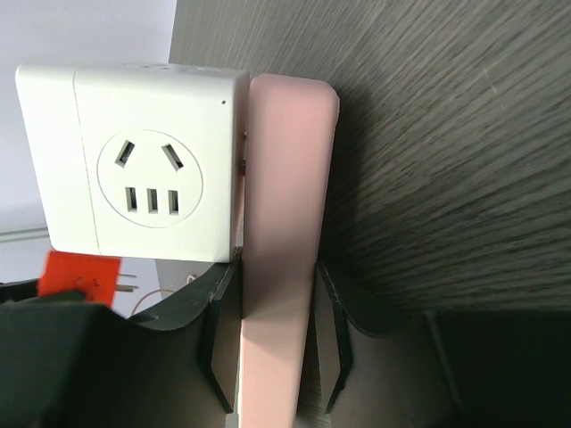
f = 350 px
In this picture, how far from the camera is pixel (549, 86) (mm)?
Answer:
I'd say 70 mm.
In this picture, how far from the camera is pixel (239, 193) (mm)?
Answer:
I'd say 120 mm.
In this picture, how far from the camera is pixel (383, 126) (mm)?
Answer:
I'd say 113 mm.
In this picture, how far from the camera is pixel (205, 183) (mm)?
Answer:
I'd say 105 mm.
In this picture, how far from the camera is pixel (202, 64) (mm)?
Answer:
I'd say 290 mm.
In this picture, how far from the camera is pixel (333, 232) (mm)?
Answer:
I'd say 147 mm.
